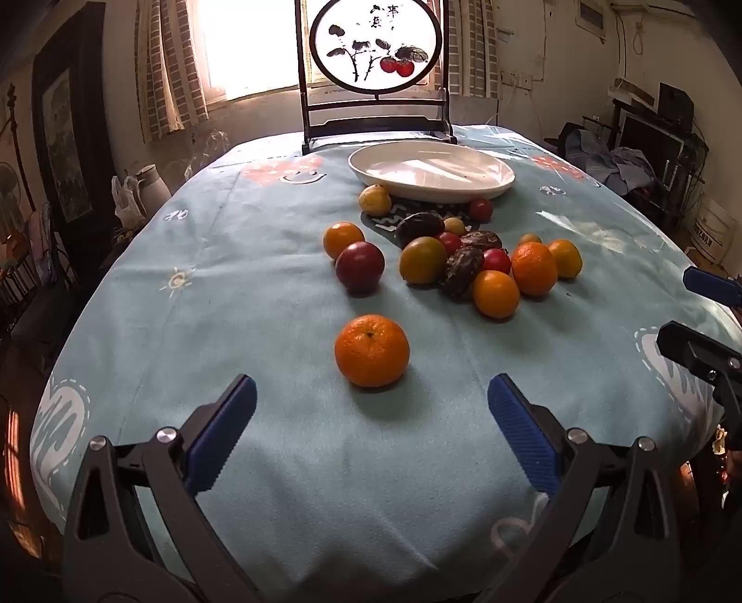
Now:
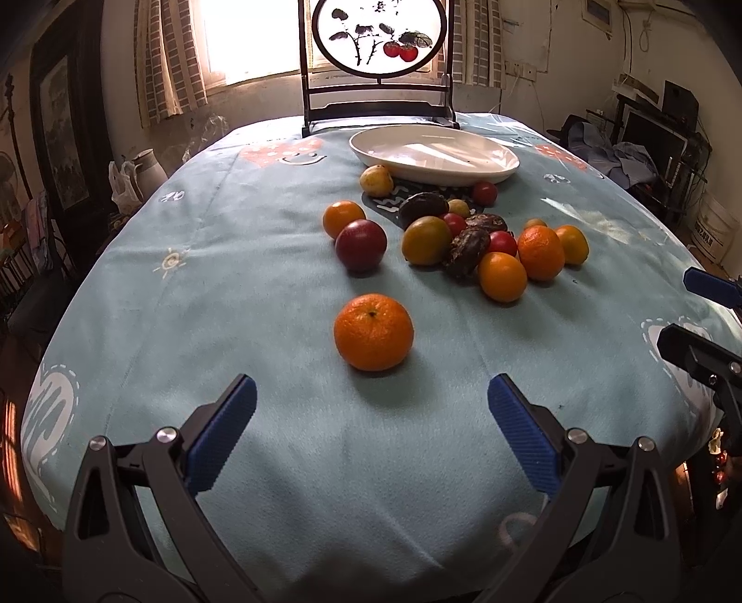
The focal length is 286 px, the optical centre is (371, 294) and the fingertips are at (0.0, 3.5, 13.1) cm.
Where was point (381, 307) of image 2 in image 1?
[378, 328]
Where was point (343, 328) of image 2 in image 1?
[343, 347]
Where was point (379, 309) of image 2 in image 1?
[376, 329]
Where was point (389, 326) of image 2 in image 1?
[386, 345]
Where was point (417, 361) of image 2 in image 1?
[413, 376]
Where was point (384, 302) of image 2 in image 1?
[381, 322]
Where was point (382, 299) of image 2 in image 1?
[379, 320]
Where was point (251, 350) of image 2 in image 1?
[256, 368]
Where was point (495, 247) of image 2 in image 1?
[488, 265]
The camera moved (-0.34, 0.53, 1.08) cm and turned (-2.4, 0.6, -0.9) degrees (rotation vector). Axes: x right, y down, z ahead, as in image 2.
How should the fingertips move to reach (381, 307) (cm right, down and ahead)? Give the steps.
In image 1: (378, 328)
Lens distortion: small
Without the rotation = (378, 328) rotated by (2.4, -0.6, 0.9) degrees = (375, 316)
Disparity in y = 316 − 307 = 9 px, too small to triangulate
Depth ≈ 15.2 cm
Right of the camera = (x − centre x) × depth / focal length = (381 − 371) × 15.2 / 286 = 0.5 cm
Down from the camera = (y − centre y) × depth / focal length = (307 − 294) × 15.2 / 286 = 0.7 cm
Offset = (right, down, depth) − fingertips = (0.5, 0.7, 15.2) − (0.0, 3.5, 13.1) = (0.5, -2.8, 2.1) cm
Between the fingers? no
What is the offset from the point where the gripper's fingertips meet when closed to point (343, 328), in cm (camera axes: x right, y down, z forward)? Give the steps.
In image 1: (343, 347)
Lens distortion: small
Without the rotation = (343, 347) rotated by (2.4, -0.6, 0.9) degrees = (339, 334)
Disparity in y = 334 − 328 = 6 px, too small to triangulate
Depth ≈ 15.0 cm
Right of the camera = (x − centre x) × depth / focal length = (343 − 371) × 15.0 / 286 = -1.5 cm
Down from the camera = (y − centre y) × depth / focal length = (328 − 294) × 15.0 / 286 = 1.8 cm
Offset = (right, down, depth) − fingertips = (-1.5, 1.8, 15.0) − (0.0, 3.5, 13.1) = (-1.5, -1.7, 1.9) cm
Between the fingers? no
